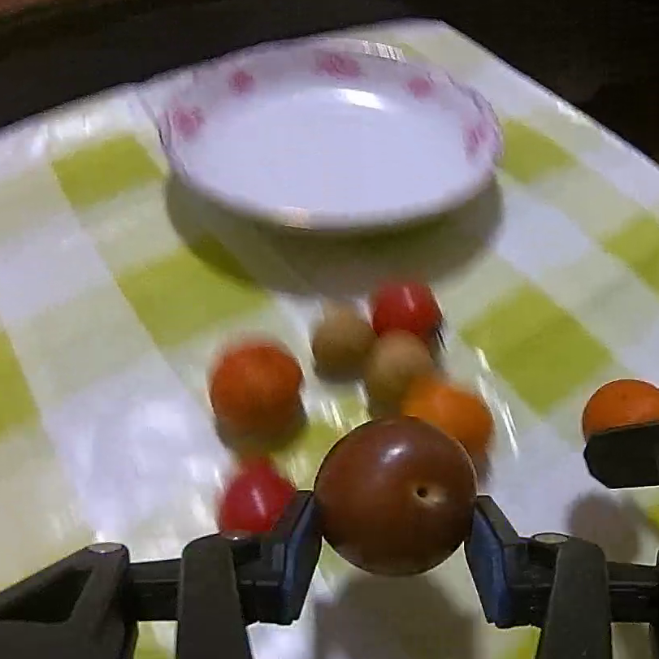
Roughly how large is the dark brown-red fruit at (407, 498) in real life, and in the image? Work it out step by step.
Actual span: about 3.7 cm
Edges: (315, 481), (473, 511)
Span in pixels = sqrt((473 - 315)^2 + (511 - 481)^2) = 161 px
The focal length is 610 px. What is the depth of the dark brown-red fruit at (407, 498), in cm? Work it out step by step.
Depth = focal length * actual span / span in pixels = 610 * 3.7 / 161 = 14.0 cm
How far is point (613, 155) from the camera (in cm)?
37.2
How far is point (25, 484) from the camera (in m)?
0.189
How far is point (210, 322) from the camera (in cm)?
25.0
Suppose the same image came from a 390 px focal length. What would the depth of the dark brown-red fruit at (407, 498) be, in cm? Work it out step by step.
Depth = focal length * actual span / span in pixels = 390 * 3.7 / 161 = 9.0 cm
